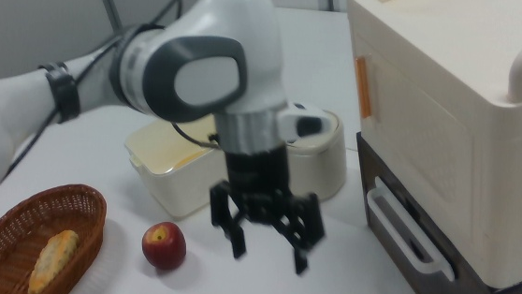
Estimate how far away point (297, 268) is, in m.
0.677
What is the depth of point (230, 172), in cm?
65.8
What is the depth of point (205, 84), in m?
0.556
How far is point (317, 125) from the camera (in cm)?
63.9
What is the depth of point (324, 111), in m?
0.644
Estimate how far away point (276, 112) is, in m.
0.621
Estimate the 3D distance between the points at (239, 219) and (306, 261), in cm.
9.3
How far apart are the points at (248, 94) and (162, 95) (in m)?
0.104
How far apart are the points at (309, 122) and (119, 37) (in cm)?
23.1
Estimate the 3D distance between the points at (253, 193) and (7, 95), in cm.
28.3
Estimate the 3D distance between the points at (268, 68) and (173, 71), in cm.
11.7
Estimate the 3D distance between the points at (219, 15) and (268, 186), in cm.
20.2
